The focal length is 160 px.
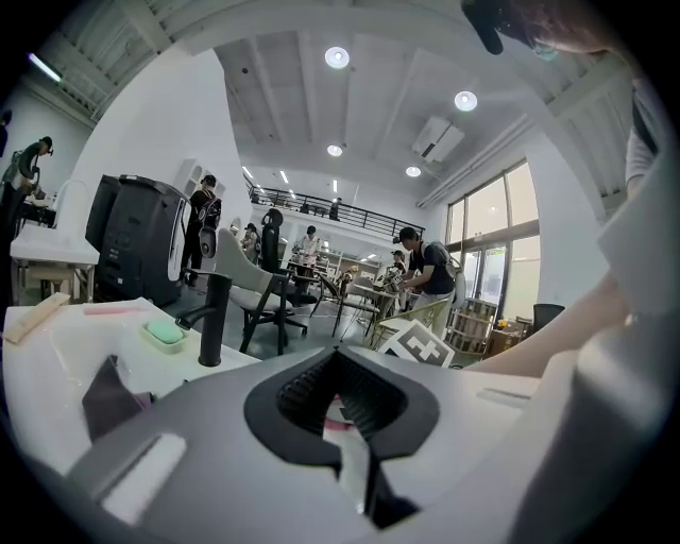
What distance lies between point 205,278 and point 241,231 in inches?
77.72

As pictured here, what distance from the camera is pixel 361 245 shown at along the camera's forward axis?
6612 millimetres

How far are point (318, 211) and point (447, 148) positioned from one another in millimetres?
5182

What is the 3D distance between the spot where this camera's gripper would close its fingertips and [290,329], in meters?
1.708

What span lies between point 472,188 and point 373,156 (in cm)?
387.4

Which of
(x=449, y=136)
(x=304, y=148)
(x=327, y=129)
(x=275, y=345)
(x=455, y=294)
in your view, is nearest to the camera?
(x=275, y=345)

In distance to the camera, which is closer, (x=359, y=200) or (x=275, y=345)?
(x=275, y=345)

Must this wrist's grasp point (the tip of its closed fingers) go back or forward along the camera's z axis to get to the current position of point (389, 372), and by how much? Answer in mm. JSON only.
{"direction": "back", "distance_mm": 44}

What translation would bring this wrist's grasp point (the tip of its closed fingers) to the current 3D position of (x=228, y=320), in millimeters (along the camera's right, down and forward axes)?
(-1050, 473, 1284)

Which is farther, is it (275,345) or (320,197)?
(320,197)

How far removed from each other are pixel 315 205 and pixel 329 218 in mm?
902

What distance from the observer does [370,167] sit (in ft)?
19.395

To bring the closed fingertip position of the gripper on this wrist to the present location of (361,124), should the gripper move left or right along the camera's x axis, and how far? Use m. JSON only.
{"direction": "right", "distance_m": 0.963}

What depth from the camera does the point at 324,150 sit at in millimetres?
5695

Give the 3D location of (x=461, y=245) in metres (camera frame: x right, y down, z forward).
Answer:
(3.946, -0.674, 4.157)

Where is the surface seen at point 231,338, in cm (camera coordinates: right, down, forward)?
(-82.3, 56.9, 110.1)

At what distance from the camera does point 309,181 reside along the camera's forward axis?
6.375m

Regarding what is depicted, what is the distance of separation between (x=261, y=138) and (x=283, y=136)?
1.044m

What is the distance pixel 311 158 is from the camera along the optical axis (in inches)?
230.66

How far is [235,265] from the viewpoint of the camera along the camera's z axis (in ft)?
2.451

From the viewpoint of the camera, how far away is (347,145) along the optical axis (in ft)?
17.836

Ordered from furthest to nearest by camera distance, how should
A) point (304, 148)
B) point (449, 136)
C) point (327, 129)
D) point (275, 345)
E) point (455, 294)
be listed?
point (304, 148) → point (327, 129) → point (449, 136) → point (455, 294) → point (275, 345)

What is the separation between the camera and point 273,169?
6079 mm

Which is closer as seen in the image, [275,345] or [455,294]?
[275,345]

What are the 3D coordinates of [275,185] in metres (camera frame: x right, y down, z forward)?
(-2.591, -3.700, 6.510)

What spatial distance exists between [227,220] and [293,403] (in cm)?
415.1

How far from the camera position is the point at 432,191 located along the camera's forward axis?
5087mm
